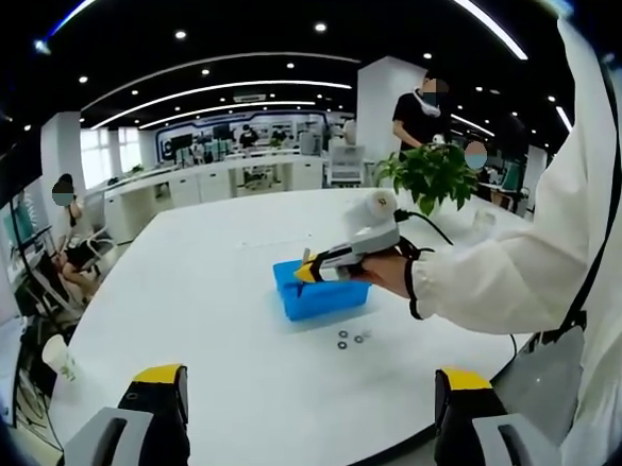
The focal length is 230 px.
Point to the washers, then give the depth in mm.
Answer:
[342, 333], 342 mm

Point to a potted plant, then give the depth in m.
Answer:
(431, 176), 0.631 m

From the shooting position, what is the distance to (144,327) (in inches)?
12.80

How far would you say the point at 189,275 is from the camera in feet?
1.616

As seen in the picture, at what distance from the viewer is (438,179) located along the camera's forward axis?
64.4cm

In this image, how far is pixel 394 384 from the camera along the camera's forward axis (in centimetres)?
24.5

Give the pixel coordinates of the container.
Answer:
(322, 294)

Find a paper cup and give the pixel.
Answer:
(57, 357)

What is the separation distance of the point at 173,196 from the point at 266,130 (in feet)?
12.057

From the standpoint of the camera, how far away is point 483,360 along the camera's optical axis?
25.3cm

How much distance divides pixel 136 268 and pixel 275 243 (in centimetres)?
44.4

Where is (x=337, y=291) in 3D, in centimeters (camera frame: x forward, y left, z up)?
(37.2, -4.5, -9.9)

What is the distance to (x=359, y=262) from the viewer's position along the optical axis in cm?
28.9

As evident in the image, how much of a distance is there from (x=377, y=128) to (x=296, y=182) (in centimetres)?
162.7

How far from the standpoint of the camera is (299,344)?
12.66 inches

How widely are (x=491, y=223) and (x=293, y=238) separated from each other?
66.3cm

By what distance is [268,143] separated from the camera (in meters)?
5.396

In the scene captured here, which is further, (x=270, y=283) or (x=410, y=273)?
(x=270, y=283)

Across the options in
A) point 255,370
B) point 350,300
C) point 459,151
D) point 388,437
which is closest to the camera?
point 388,437

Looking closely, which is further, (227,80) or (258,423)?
(227,80)

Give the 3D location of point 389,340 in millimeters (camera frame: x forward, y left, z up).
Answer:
(324, -131, -174)
